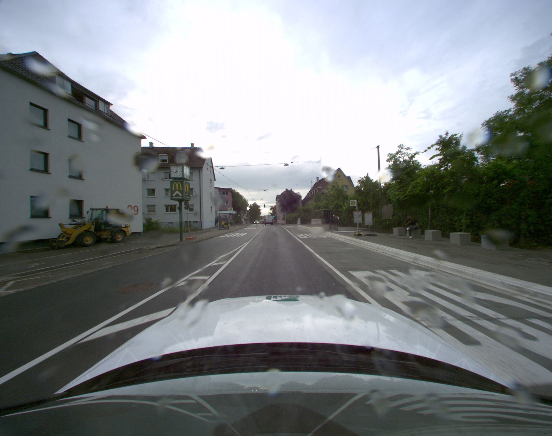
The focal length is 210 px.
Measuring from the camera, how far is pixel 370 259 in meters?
7.51

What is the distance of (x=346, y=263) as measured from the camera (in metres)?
6.84

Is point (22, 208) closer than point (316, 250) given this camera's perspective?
No

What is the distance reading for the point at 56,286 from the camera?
212 inches

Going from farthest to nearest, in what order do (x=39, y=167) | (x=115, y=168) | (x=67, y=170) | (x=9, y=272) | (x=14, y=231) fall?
(x=115, y=168)
(x=67, y=170)
(x=39, y=167)
(x=14, y=231)
(x=9, y=272)

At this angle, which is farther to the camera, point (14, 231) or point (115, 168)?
point (115, 168)

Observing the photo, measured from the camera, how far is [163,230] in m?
25.8

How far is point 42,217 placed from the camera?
1303 centimetres

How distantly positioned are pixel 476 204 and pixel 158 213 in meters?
36.5

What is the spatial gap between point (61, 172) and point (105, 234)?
4.86m

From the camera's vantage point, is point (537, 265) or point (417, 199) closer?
point (537, 265)

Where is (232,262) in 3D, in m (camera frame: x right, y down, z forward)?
(-1.73, 1.66, 7.63)

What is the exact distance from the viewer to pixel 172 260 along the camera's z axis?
8.29 m

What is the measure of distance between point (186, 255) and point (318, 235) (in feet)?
35.1

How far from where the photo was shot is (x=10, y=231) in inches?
453

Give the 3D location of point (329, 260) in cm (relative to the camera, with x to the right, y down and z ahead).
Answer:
(174, 154, 733)

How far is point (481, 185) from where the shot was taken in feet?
32.0

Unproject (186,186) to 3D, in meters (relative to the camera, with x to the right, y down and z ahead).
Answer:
(-6.51, -2.07, 14.37)

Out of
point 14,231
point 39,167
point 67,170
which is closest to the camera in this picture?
point 14,231

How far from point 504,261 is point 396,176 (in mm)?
10983

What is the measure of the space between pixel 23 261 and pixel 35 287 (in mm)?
6790

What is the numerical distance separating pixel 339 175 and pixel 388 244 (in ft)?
151

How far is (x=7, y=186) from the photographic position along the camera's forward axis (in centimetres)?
1144
